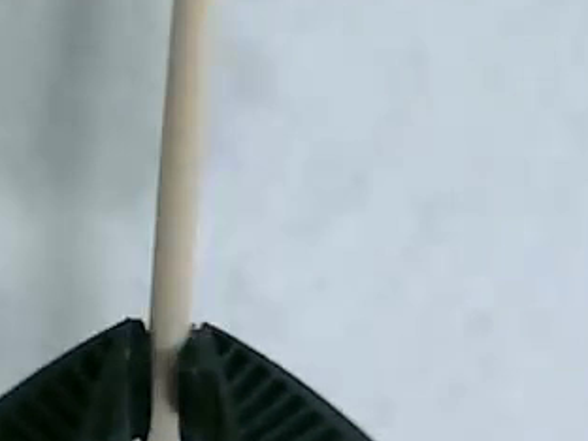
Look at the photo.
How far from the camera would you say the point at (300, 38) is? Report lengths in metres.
About 0.154m.

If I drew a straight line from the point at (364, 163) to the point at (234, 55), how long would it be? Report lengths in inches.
Looks like 1.2in.

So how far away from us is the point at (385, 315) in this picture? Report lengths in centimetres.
That's 17.5cm.

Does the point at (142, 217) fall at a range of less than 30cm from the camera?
yes

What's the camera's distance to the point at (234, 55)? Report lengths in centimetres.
Estimated at 15.4cm.

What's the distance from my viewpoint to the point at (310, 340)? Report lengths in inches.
Around 6.9in.

